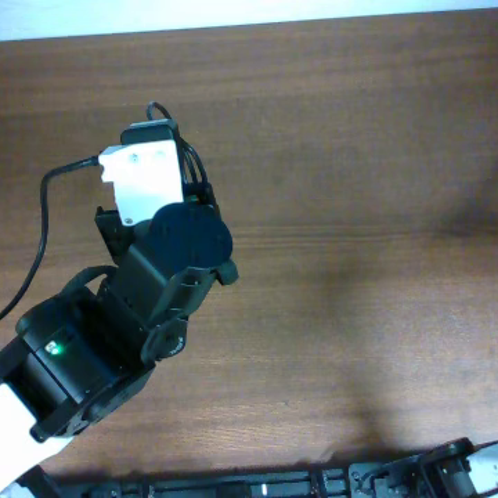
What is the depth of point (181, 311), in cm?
42.9
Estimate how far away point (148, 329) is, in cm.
40.9
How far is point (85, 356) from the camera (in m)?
0.403
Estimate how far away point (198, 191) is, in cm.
50.9
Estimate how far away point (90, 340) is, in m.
0.411
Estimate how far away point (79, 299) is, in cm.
44.7
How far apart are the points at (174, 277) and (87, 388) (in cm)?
8.9
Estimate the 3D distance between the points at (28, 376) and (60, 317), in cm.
4.2
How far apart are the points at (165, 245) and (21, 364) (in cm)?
12.0
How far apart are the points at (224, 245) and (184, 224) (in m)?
0.029
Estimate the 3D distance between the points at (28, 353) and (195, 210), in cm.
14.2
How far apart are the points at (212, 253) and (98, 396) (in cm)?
11.4
